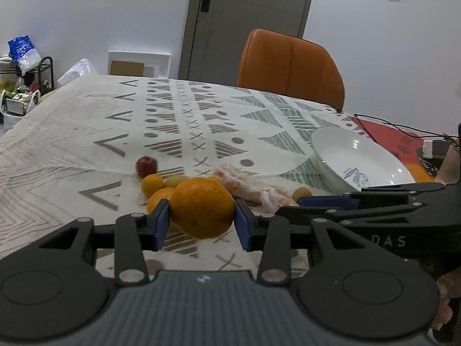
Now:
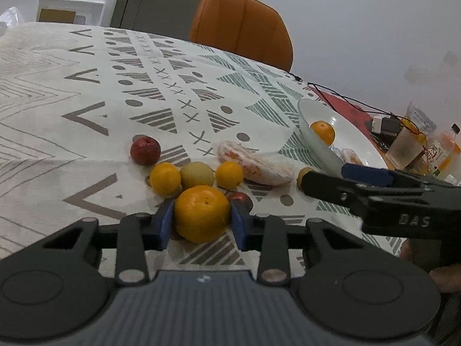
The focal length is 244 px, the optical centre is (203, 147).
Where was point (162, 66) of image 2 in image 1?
[191, 107]
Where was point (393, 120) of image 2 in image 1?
[447, 142]
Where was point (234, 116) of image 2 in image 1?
[244, 145]
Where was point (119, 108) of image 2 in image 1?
[138, 138]
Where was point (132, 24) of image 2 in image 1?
[199, 73]
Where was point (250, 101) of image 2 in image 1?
[268, 133]
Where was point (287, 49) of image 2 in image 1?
[338, 85]
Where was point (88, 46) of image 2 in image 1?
[131, 93]
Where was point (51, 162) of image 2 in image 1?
[79, 169]
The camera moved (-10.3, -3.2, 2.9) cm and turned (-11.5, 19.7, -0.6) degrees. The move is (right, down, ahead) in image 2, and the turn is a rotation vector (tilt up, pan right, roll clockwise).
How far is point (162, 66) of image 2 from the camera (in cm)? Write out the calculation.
Match in image 1: (191, 107)
Lens distortion: small
Without the rotation = (191, 107) rotated by (11.5, -19.7, 0.6) degrees = (99, 47)
Disparity in x = 99 - 162 = -63 px
Pixels from centre = 99 - 203 = -104 px
Depth = (focal length * move right - pixels from centre * move ahead) / disparity = (244 * (-10.3) - (-104) * 2.9) / (-63) = (-2513.2 - (-301.6)) / (-63) = -2211.6 / (-63) = 35.1 cm
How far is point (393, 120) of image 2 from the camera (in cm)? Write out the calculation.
Match in image 1: (447, 142)
Lens distortion: too large to triangulate
Estimated depth ~ 61.3 cm
